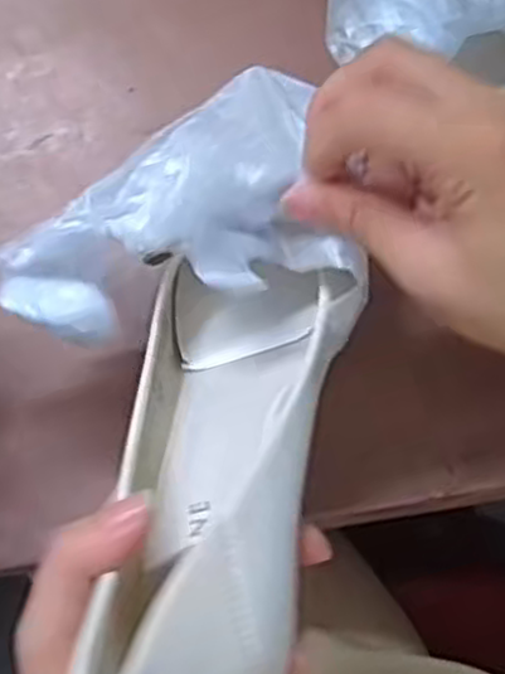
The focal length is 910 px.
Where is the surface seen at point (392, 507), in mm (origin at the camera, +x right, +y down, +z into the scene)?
(60, 72, 410)

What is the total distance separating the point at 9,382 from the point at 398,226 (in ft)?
0.665

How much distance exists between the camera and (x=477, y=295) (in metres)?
0.278

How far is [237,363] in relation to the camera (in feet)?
1.179

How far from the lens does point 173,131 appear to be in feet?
1.168

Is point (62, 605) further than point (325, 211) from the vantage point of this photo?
No

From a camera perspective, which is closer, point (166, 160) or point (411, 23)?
point (166, 160)

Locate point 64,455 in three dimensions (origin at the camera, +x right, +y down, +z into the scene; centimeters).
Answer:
(-8.3, 5.1, 40.5)

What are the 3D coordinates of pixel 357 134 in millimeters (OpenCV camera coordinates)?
(31, -60, 269)

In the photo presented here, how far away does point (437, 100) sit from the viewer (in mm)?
264

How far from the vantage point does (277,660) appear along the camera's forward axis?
0.268 metres

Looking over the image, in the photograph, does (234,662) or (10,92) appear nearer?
(234,662)

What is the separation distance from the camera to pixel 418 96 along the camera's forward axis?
26.6 centimetres

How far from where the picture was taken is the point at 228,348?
36.7 cm

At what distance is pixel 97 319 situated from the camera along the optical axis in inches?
13.11

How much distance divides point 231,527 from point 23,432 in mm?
169

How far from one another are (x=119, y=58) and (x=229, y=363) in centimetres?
17.3

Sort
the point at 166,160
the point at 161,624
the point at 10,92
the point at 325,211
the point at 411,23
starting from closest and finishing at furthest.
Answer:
1. the point at 161,624
2. the point at 325,211
3. the point at 166,160
4. the point at 411,23
5. the point at 10,92

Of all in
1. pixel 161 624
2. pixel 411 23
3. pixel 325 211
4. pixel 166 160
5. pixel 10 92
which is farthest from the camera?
pixel 10 92

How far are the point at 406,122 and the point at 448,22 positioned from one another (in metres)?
0.145

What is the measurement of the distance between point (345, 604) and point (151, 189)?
0.317 metres

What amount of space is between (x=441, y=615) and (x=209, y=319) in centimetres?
34.7

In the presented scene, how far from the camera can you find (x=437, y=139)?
26.0 cm
